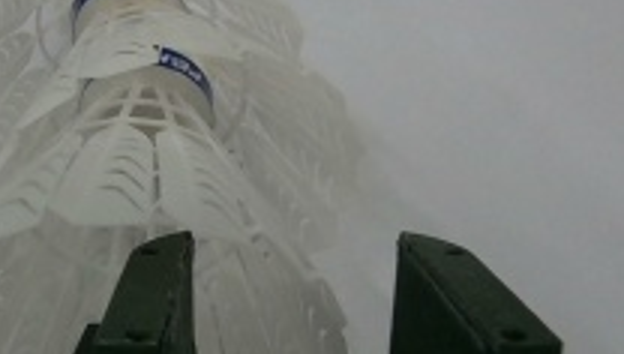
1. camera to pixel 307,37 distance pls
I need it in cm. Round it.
The camera is 18 centimeters from pixel 307,37.
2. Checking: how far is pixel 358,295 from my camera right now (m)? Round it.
That's 0.14 meters.
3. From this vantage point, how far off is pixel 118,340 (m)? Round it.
The camera is 0.06 meters from pixel 118,340.
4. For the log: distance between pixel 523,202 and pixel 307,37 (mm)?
Looks like 71 millimeters.
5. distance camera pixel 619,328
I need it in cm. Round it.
14 centimeters or so.
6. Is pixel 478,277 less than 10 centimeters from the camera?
Yes
